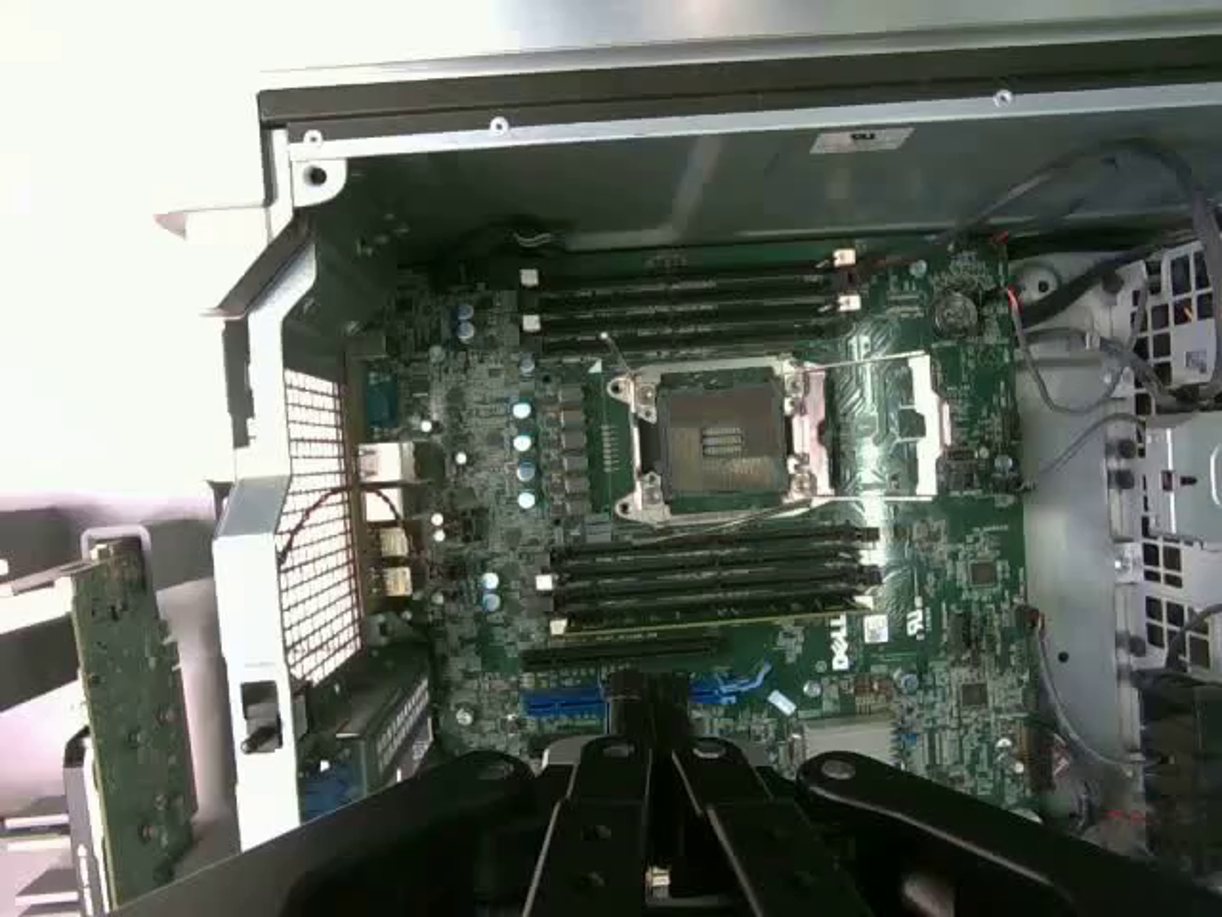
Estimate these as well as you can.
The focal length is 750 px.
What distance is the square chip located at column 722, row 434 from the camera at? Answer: approx. 35.2 centimeters
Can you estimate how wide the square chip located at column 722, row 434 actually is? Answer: approx. 5.7 centimeters
